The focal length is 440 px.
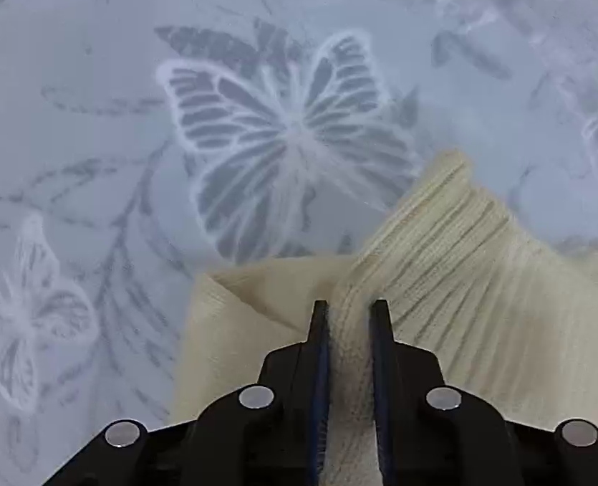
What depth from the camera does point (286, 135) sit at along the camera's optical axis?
200 millimetres

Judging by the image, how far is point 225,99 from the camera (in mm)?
199

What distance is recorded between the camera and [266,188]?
0.627ft

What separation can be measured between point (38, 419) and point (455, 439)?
15.9 centimetres

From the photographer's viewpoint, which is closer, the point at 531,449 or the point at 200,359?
the point at 531,449

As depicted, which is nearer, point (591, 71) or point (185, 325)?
point (185, 325)

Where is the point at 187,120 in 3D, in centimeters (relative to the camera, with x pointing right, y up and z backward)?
(-5.2, 5.5, -19.3)

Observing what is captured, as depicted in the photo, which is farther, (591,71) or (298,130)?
(591,71)

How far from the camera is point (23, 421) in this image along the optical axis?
0.144 m

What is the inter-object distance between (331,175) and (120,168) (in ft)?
0.313

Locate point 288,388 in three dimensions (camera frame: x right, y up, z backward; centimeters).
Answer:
(-0.2, -2.9, -8.4)

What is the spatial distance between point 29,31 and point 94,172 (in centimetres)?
10.2

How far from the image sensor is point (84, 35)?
19.4cm

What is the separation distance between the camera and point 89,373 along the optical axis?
0.156 metres

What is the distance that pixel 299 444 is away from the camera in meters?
0.070

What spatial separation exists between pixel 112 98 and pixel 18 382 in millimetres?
133

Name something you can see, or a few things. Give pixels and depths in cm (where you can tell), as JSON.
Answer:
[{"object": "pale blue bedspread", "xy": [122, 76], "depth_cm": 19.2}, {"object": "cream knitted sweater", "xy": [503, 297]}]

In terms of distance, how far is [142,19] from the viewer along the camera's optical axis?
20.3 centimetres
